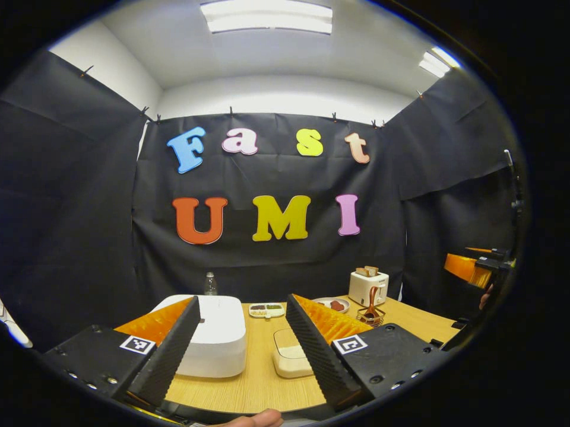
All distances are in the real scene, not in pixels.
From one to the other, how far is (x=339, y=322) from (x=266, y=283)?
997mm

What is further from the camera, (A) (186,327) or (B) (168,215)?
(B) (168,215)

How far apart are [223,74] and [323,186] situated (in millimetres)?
1846

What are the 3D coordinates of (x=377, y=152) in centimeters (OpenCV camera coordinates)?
(68.2, -48.2, 118.0)

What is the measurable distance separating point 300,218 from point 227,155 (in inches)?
24.03

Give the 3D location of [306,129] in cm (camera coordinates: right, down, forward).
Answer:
(16.5, -63.9, 116.9)

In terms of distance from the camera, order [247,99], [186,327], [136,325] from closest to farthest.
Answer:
[136,325]
[186,327]
[247,99]

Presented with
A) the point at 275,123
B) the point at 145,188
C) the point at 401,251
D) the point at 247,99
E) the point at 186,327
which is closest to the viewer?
the point at 186,327

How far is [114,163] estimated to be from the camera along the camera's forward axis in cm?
68.4

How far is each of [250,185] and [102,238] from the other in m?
0.885

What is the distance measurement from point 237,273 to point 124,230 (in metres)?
0.707

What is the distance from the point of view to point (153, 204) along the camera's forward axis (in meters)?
0.906

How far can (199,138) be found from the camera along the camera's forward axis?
1.042 metres

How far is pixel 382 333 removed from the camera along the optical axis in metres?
0.071

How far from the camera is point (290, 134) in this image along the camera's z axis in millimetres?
1142

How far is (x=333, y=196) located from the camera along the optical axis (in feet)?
3.777

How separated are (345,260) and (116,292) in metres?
1.349

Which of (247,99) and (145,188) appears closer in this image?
(145,188)

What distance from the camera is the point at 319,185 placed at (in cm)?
112.0

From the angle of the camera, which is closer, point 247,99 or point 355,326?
point 355,326

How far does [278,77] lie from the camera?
162.5 centimetres

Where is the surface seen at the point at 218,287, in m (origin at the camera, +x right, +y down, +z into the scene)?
(-0.355, 0.470, 0.932)

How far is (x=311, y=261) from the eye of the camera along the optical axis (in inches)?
42.29
